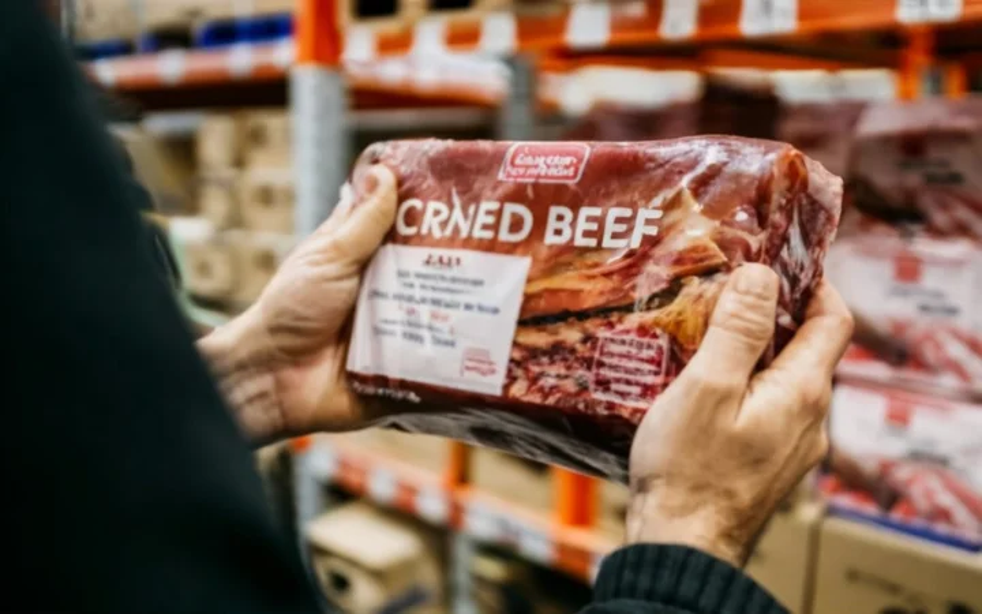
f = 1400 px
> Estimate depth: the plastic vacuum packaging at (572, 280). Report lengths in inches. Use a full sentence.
The camera is separated from the plastic vacuum packaging at (572, 280) by 27.9 in.
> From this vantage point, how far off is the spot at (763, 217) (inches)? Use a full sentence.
Seen from the camera, the spot at (763, 217) lies at a depth of 26.5 in.
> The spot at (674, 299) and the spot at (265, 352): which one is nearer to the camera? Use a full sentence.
Out of the spot at (674, 299) and the spot at (265, 352), closest to the camera is the spot at (674, 299).
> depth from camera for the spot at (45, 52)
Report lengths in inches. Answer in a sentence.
The distance from the camera to the spot at (45, 52) comes out to 20.2 in.
